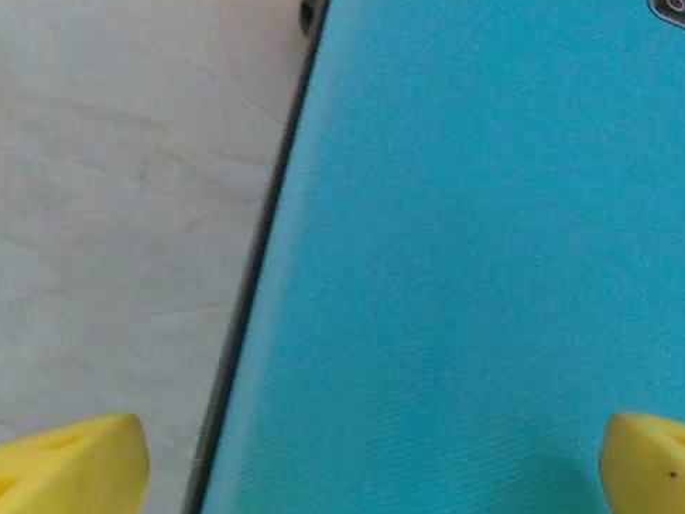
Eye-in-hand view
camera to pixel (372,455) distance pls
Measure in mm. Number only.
94
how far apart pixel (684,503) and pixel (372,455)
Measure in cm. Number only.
4.6
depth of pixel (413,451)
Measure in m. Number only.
0.096
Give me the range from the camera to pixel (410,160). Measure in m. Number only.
0.116
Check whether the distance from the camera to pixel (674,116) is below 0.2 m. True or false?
True
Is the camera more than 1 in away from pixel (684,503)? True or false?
True
